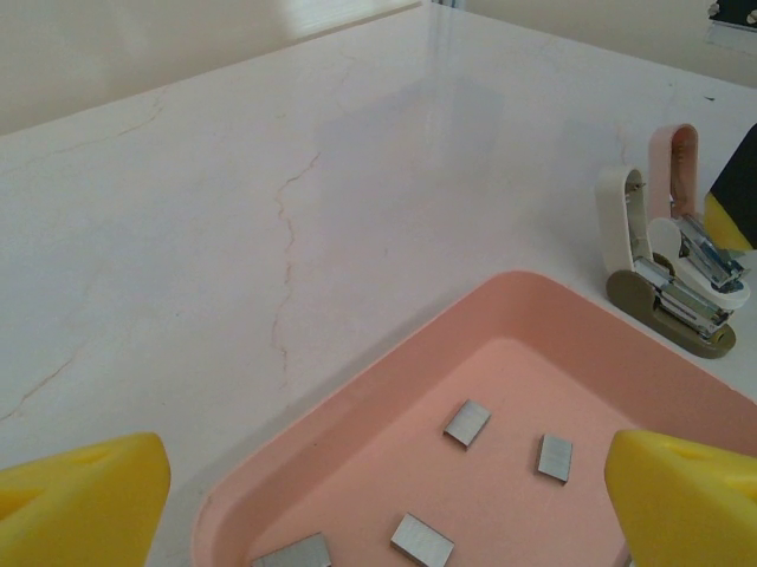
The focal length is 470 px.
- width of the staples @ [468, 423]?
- 0.012m
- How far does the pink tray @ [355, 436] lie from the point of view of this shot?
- 0.192m
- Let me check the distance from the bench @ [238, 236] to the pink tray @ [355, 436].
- 0.168m
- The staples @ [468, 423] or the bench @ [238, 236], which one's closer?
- The staples
